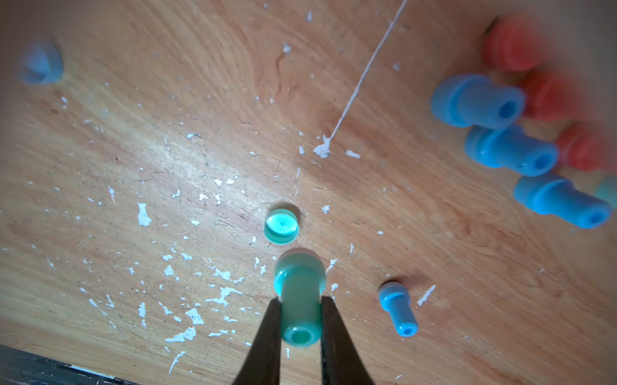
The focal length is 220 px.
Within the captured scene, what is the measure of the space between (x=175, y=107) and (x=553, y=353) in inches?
18.05

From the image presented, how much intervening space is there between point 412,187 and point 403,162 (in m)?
0.021

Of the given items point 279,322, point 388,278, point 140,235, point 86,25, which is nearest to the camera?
point 279,322

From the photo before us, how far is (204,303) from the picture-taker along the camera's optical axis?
0.666 ft

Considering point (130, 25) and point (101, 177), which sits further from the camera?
point (101, 177)

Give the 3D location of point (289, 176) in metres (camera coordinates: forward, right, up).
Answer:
(0.151, -0.009, 0.007)

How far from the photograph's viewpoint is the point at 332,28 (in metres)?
0.115

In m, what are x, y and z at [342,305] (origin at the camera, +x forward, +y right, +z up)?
(0.211, 0.040, -0.108)

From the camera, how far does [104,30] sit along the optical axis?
11.3 centimetres

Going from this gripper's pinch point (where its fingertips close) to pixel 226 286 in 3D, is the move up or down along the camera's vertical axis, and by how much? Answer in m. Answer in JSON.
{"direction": "down", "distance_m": 0.032}

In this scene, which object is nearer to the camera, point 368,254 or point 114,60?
point 114,60

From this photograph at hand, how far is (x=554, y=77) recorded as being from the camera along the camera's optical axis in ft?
0.379

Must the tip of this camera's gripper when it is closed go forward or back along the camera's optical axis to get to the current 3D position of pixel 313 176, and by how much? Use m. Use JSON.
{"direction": "forward", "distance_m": 0.056}

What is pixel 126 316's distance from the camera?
20.8 centimetres

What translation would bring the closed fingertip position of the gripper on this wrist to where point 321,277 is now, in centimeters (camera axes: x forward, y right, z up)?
(0.7, 0.8, 1.1)

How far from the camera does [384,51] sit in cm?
12.1

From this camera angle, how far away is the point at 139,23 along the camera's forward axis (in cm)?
11.2

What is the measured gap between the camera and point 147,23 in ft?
0.368

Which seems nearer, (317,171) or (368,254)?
(317,171)

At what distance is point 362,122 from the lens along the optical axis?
0.137m

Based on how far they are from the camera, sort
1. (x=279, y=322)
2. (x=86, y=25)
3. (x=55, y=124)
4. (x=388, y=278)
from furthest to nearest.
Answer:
(x=388, y=278) > (x=55, y=124) > (x=86, y=25) > (x=279, y=322)

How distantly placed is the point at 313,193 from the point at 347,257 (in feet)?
0.214

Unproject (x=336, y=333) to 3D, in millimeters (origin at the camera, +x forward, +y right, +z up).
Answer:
(73, 12, -46)

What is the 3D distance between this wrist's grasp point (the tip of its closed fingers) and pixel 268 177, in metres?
0.083

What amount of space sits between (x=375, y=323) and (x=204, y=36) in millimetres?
267

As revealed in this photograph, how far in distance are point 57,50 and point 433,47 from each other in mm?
205

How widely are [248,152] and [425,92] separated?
0.115m
